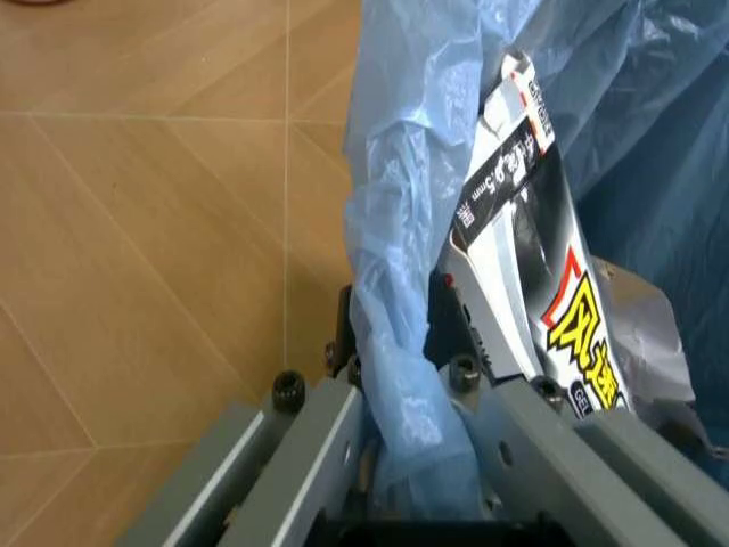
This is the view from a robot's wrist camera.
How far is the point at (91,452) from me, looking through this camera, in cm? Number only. 40.0
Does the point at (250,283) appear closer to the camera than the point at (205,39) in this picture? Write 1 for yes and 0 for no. 1
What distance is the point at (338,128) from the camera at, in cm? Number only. 64.5
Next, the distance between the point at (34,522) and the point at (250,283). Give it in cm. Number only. 28.3
